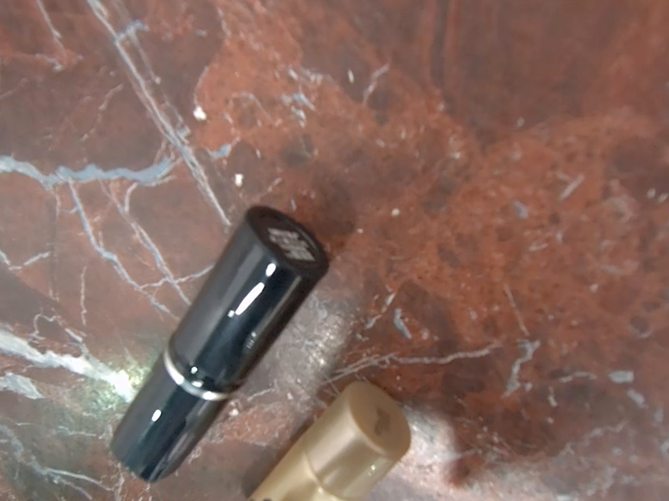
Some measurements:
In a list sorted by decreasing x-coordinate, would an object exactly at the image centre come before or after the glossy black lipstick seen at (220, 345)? before
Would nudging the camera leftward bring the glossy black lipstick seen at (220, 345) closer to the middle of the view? yes
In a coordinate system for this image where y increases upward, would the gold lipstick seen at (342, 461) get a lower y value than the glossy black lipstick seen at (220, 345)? yes
